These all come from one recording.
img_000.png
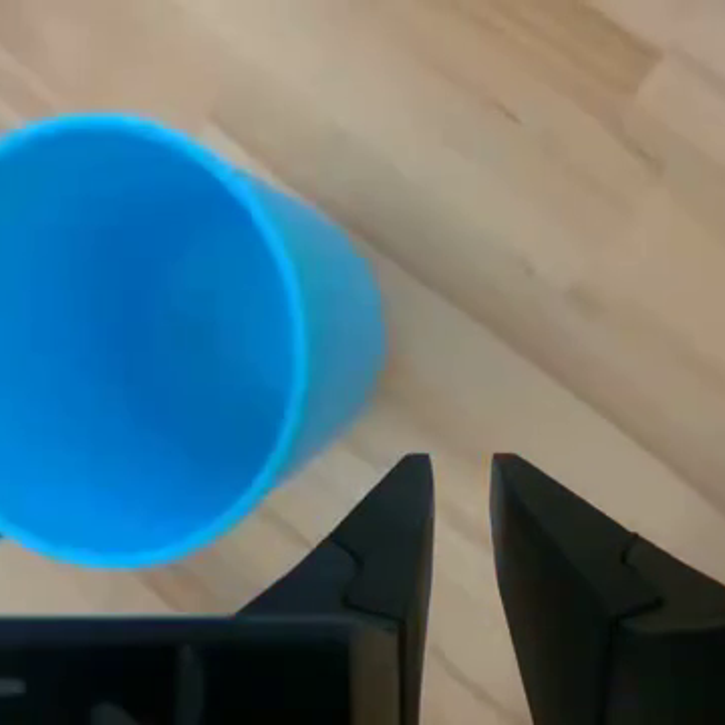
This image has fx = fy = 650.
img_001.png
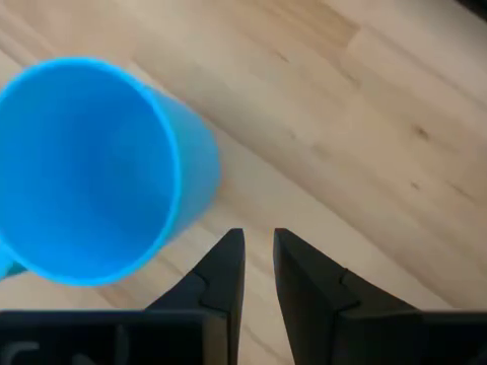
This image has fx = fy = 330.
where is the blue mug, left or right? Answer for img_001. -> left
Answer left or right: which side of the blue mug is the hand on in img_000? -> right
